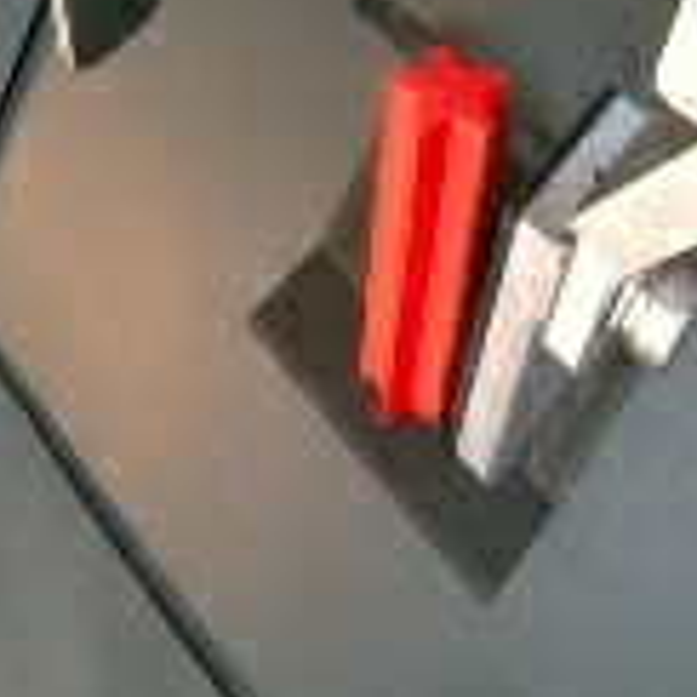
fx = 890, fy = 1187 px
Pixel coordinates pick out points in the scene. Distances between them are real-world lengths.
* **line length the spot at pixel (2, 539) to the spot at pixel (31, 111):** 158 millimetres
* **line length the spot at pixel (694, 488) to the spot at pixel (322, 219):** 158 millimetres
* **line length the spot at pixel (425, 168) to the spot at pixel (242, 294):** 137 millimetres
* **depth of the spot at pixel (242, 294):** 389 millimetres
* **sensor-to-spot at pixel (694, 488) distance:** 325 millimetres
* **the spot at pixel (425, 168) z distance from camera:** 273 millimetres
